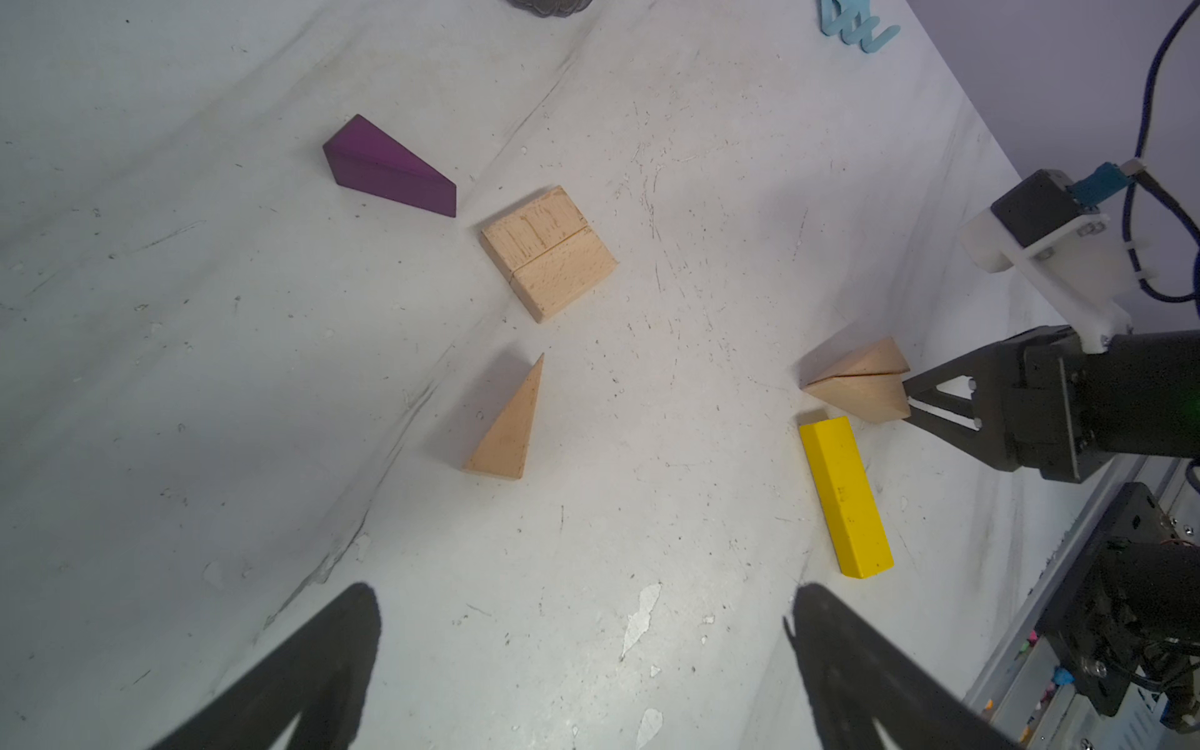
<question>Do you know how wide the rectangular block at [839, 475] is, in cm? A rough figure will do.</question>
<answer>about 3 centimeters</answer>
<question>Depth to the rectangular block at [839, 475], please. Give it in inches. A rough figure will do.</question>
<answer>about 10 inches</answer>
